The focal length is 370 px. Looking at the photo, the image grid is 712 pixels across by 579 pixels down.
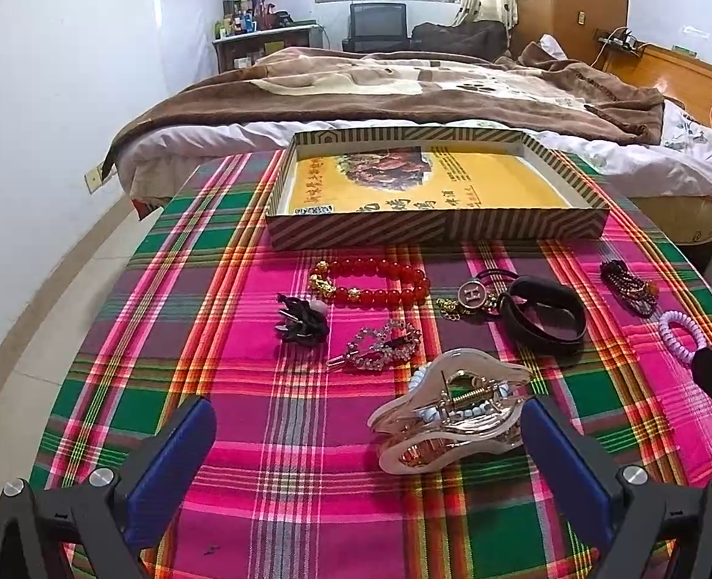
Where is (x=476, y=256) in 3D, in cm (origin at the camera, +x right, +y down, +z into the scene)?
(10.1, -2.8, 29.4)

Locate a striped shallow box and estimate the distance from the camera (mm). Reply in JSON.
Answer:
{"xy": [434, 228], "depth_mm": 297}

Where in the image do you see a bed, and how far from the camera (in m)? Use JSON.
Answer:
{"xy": [404, 94], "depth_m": 0.933}

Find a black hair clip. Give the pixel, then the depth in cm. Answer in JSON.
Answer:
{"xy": [300, 321], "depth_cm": 22.9}

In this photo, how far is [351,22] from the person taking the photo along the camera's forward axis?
7.305ft

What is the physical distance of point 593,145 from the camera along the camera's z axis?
70.7 cm

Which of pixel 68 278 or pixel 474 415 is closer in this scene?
pixel 474 415

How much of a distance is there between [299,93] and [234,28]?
6.333ft

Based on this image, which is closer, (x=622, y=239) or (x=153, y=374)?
(x=153, y=374)

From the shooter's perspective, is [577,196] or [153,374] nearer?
[153,374]

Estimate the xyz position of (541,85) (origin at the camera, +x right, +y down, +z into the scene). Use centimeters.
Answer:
(82.0, -91.7, 130.2)

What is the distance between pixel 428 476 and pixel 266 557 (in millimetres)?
89

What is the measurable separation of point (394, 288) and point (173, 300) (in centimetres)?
17.4

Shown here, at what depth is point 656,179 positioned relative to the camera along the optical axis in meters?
0.667

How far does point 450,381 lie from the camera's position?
0.160 meters

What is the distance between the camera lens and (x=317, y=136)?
45.8cm

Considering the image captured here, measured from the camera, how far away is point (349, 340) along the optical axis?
0.232m

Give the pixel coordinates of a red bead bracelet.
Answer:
(375, 282)

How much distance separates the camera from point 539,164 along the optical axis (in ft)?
1.379

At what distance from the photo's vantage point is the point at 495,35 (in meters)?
2.022

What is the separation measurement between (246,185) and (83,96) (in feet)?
4.521

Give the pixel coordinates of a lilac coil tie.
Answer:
(681, 336)

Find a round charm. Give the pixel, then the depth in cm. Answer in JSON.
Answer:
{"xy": [473, 294], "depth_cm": 24.1}
